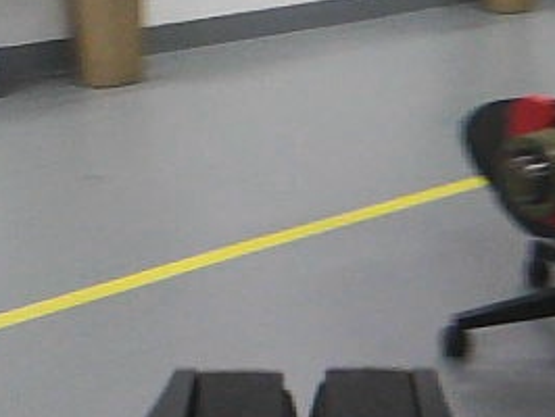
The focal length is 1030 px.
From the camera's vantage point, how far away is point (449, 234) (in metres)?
2.326

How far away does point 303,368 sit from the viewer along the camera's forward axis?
1836mm

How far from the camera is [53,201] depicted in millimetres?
2574

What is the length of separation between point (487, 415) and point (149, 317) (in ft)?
2.234

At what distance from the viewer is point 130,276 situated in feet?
7.151

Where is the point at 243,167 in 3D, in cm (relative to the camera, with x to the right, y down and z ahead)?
(-9.1, -10.9, 274.1)

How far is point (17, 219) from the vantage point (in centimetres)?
246.6

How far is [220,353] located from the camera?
1.912 m

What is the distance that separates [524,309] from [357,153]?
1029 mm

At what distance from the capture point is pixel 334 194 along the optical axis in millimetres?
2553

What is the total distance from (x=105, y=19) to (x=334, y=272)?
1.810 metres

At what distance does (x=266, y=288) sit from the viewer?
2112 mm

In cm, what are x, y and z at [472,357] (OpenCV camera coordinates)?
(34.8, 26.5, 185.6)

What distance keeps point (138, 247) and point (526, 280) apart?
0.844 m

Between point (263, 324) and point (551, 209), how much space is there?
1.204 metres

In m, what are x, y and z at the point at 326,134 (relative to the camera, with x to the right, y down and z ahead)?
(0.143, -0.216, 2.982)

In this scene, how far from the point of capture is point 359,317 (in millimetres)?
1992
